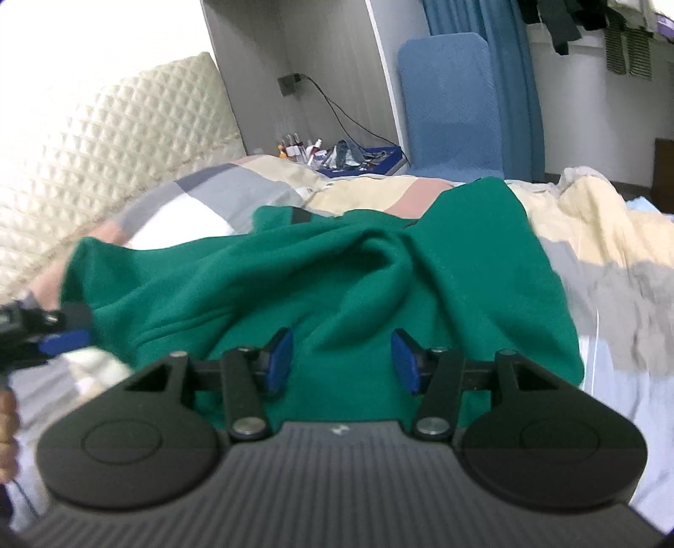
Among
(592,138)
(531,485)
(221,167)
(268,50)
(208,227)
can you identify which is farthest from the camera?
(592,138)

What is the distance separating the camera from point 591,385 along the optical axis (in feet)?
0.628

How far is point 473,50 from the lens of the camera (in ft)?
2.754

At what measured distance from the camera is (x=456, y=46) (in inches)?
33.97

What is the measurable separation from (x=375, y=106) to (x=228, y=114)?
0.581 m

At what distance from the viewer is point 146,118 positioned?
0.729 metres

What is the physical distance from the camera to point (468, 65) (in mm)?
880

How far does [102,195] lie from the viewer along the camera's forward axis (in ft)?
2.188

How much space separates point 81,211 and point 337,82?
1078 mm

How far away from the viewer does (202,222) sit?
57.6cm

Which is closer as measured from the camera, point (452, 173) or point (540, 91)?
point (452, 173)

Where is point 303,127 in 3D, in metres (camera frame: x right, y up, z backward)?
(-0.184, 0.636, -1.342)

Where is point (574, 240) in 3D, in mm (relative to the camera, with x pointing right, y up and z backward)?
(316, 33, -341)

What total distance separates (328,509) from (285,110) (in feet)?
4.682

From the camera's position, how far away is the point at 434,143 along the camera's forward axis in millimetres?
1112

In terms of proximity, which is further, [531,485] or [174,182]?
[174,182]

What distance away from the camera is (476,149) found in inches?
40.63

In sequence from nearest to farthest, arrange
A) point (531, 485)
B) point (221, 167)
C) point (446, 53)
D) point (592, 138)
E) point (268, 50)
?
1. point (531, 485)
2. point (221, 167)
3. point (446, 53)
4. point (268, 50)
5. point (592, 138)

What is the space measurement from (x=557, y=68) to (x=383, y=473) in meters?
2.074

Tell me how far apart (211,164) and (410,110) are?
0.768 m

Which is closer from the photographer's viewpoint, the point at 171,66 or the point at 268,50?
the point at 171,66

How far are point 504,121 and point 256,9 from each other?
1122 millimetres

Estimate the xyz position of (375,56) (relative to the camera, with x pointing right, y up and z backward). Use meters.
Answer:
(0.123, 0.807, -1.013)
